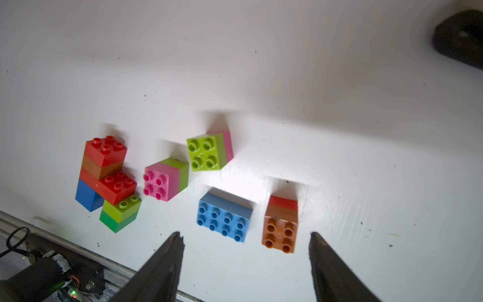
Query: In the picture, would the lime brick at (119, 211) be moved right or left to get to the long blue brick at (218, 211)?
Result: right
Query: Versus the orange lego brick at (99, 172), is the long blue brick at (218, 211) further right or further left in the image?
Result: right
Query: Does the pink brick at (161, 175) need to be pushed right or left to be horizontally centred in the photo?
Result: right
